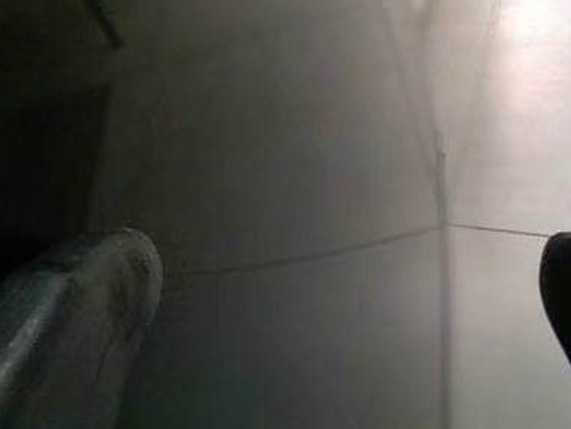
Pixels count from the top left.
- Which is closer to the camera if you compare the spot at column 94, row 359 and the spot at column 444, row 254?
= spot at column 94, row 359
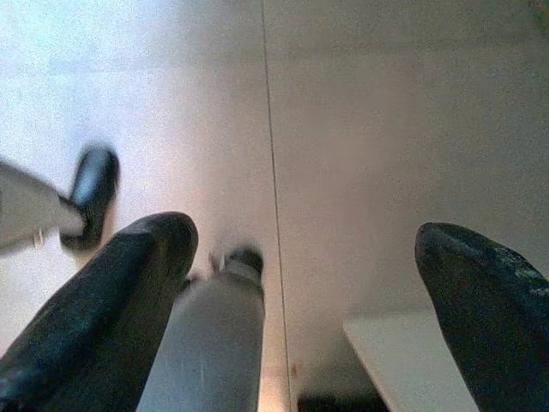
- Which is closer to the camera if you compare the spot at column 285, row 89 and the spot at column 515, row 287?
= spot at column 515, row 287
